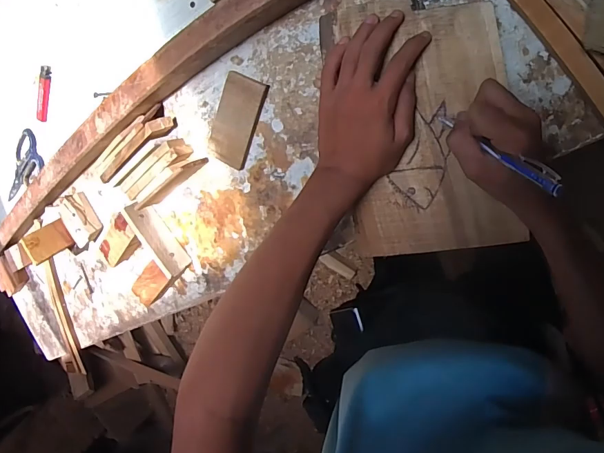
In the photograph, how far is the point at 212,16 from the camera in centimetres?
36.7

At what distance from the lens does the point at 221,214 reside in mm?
497

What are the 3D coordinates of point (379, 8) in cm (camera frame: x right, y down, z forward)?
(5.8, -18.9, 33.2)

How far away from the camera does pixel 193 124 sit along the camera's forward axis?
0.47 m

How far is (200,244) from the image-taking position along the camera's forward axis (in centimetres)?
52.5

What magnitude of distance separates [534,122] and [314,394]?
0.36 meters

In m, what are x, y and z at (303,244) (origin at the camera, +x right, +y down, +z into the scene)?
(0.001, 0.013, 0.310)

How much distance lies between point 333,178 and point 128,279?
16.57 inches

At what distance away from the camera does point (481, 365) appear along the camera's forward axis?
330 mm

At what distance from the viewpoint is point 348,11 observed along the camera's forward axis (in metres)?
0.34

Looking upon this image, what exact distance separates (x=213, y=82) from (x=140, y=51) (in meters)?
0.13

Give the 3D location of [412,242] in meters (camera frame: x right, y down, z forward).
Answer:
(0.103, 0.015, 0.391)

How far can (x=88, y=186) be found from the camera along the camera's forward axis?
23.60 inches

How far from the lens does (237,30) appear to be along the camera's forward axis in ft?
1.24

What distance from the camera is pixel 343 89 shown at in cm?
34.2
